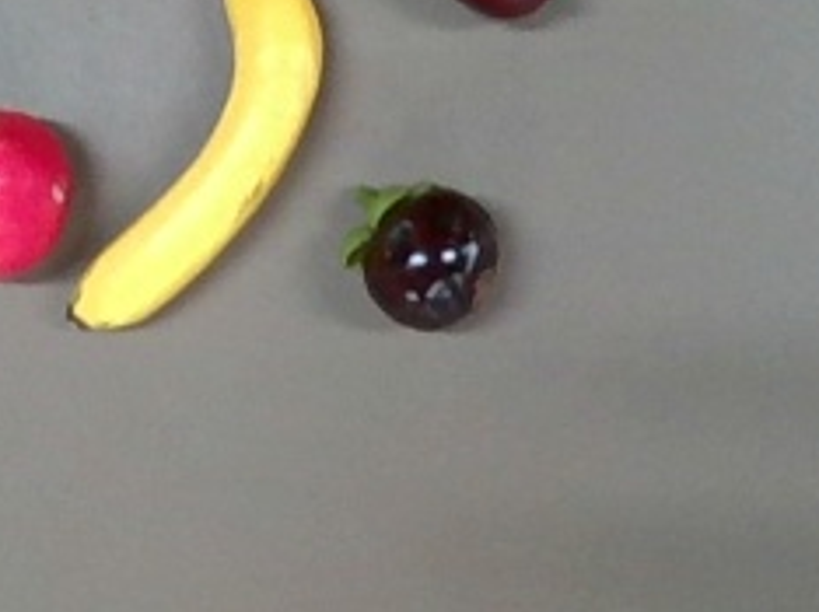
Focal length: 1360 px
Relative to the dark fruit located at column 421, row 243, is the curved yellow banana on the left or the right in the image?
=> left
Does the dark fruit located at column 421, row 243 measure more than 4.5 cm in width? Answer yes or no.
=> Yes.
